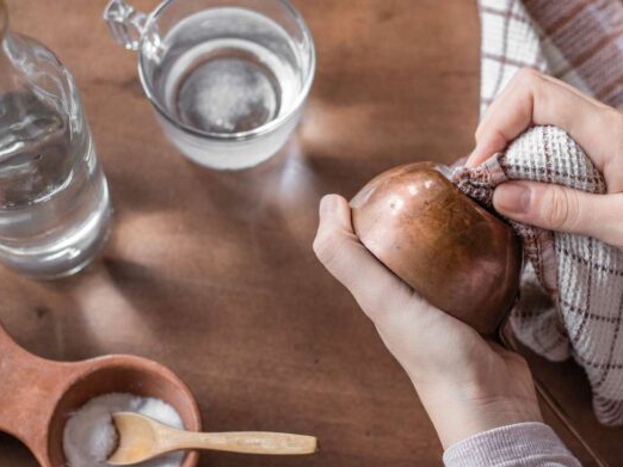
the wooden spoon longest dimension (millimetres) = 101
